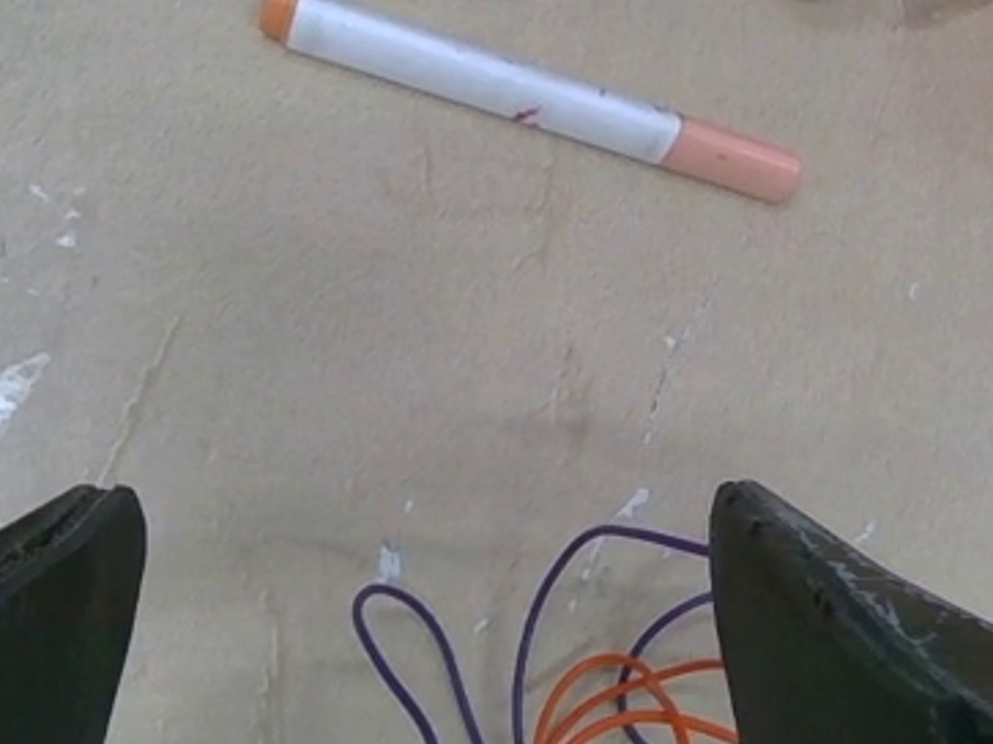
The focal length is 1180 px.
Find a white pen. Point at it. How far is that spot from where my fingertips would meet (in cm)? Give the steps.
Where the fingertips would meet: pixel (420, 511), depth ≈ 14.8 cm
White pen: pixel (526, 97), depth ≈ 25.2 cm
Forward = object depth - fingertip depth = 25.2 - 14.8 = 10.4 cm
Right of the fingertips ≈ 1.7 cm
Down from the fingertips ≈ -7.1 cm
Straight-line distance = √(forward² + right² + down²) = √(10.4² + 1.7² + (-7.1)²) = 12.7 cm
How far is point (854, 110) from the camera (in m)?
0.282
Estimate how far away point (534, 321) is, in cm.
25.4
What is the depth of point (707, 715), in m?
0.249
